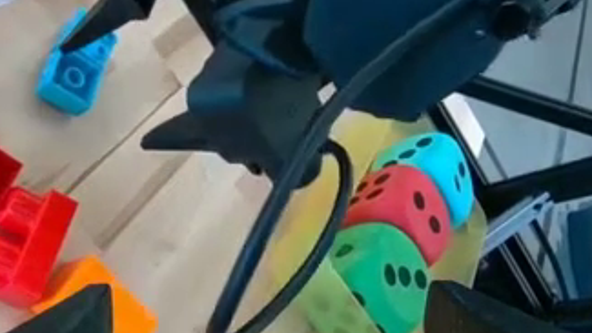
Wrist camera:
* **distance, fingertips to the green block located at (376,259):** 378 mm
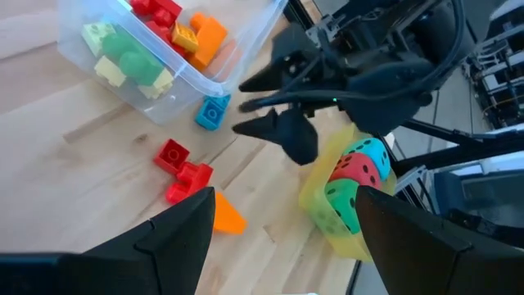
* **distance, fingertips to the yellow block located at (108,70):** 281 mm
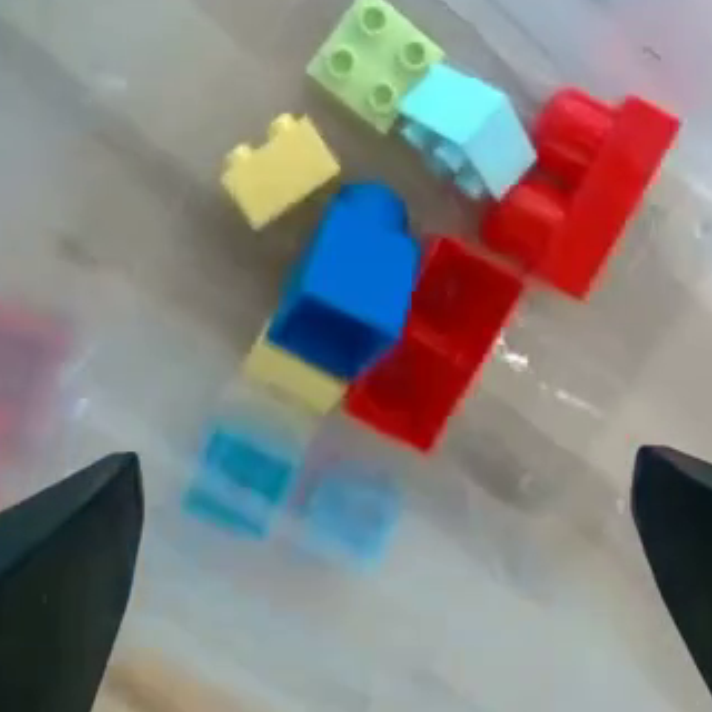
* **distance, fingertips to the green block located at (377,56):** 164 mm
